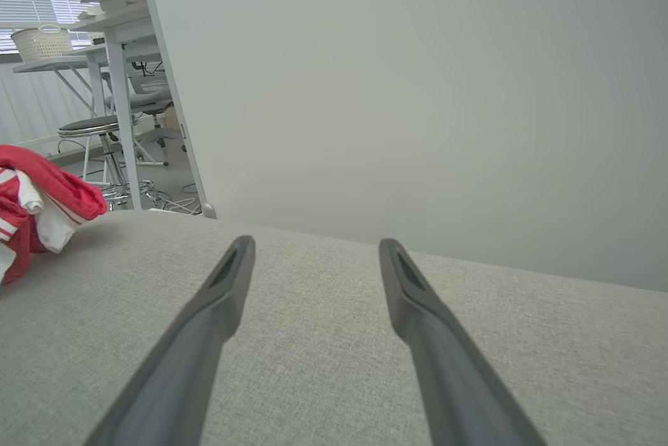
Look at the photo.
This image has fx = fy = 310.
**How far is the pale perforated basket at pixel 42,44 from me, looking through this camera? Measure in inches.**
~64.1 in.

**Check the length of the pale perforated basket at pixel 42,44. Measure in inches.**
~10.9 in.

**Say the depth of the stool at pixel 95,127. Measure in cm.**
~121.8 cm.

